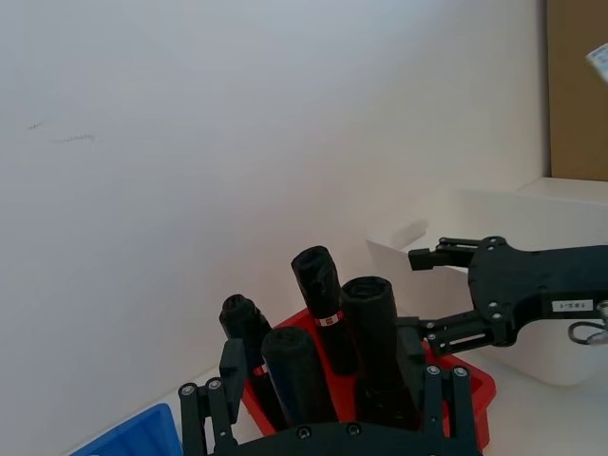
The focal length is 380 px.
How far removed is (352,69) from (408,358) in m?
0.490

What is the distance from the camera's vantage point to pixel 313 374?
27.9 centimetres

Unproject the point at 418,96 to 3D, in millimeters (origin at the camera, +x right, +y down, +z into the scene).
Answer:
(190, -213, 629)

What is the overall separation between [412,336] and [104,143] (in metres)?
0.401

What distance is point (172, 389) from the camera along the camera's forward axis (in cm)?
51.5

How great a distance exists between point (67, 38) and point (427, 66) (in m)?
0.516

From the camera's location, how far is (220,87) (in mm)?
475

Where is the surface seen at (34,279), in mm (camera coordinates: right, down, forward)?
(-302, 64, 413)

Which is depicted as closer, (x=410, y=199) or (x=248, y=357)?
(x=248, y=357)

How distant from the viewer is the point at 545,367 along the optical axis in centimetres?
35.1

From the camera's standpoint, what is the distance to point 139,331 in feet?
1.568

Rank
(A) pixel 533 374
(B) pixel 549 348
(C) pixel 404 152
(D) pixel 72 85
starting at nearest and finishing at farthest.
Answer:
(B) pixel 549 348 < (A) pixel 533 374 < (D) pixel 72 85 < (C) pixel 404 152

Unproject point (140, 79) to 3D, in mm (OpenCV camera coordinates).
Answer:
(-192, -166, 431)

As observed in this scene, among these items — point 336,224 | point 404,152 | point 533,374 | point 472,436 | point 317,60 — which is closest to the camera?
point 472,436

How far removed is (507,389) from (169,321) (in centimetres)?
40.5

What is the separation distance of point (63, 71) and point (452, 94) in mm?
590

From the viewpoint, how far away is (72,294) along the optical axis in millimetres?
434

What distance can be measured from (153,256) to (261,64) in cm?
28.6

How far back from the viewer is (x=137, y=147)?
442mm

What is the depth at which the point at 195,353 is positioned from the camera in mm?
522

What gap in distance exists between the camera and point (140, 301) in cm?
47.2

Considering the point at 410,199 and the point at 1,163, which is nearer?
the point at 1,163

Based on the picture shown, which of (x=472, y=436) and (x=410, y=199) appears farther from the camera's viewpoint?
(x=410, y=199)
